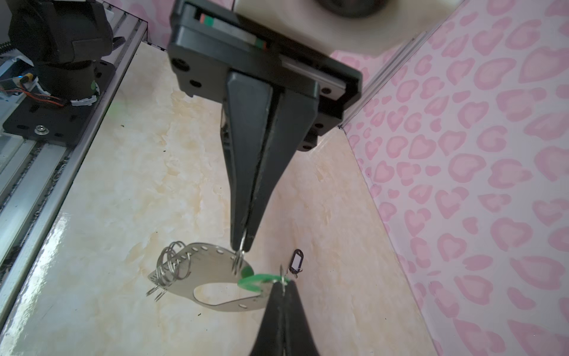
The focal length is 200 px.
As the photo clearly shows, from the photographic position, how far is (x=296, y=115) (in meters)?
0.10

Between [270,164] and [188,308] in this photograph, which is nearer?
[270,164]

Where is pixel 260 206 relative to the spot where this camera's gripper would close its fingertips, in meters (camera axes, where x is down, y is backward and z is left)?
(-0.037, -0.007, 0.010)

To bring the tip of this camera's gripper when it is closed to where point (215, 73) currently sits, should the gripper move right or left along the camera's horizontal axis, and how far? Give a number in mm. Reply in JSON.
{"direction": "left", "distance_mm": 31}

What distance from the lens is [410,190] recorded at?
603 millimetres

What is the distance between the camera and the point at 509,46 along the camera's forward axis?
47.3 centimetres

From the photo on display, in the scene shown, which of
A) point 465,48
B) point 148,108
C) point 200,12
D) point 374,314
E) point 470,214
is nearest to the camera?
point 200,12

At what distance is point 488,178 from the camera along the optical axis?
1.523ft

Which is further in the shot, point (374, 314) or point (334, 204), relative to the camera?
point (334, 204)

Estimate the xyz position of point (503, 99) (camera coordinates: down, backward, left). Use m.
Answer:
(-0.174, -0.466, -0.518)

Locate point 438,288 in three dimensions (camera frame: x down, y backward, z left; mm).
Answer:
(260, -504, -394)

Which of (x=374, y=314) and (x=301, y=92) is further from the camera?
(x=374, y=314)

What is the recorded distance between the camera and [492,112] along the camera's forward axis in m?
0.48

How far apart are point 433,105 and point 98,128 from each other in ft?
2.65

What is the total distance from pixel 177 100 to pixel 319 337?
0.52m

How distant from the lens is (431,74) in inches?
24.12

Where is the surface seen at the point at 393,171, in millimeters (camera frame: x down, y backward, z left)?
(-21, -657, -363)

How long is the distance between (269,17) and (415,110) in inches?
27.66

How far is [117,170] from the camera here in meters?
0.31

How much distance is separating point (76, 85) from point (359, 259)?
61.6 centimetres

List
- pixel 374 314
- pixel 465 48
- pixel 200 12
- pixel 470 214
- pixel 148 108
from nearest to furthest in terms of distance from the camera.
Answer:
pixel 200 12
pixel 148 108
pixel 374 314
pixel 470 214
pixel 465 48

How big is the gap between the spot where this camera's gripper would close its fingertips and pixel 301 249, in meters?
0.33

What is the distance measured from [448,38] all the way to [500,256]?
0.57 meters

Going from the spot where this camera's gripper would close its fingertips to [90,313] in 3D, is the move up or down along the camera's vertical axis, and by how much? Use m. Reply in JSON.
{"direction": "down", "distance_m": 0.089}

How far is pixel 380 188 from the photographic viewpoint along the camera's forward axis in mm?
682

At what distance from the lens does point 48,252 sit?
22.8 cm

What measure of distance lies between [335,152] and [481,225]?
1.340 feet
